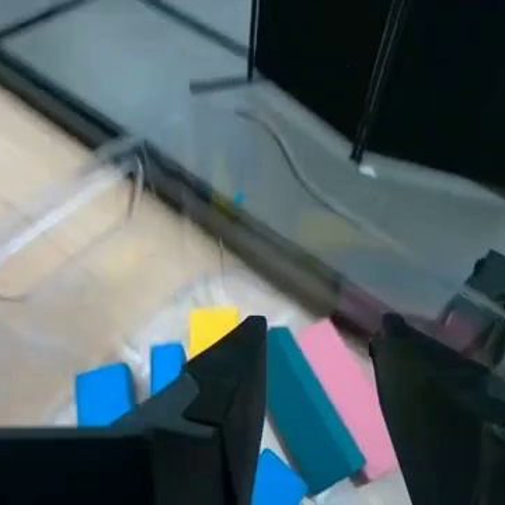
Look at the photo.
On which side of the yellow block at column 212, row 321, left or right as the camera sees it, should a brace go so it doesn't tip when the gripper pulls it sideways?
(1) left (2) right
2
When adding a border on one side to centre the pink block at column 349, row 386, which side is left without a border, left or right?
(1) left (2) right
1
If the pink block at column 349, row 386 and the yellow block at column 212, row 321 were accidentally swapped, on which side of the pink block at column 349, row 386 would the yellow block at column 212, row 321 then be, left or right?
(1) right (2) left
1
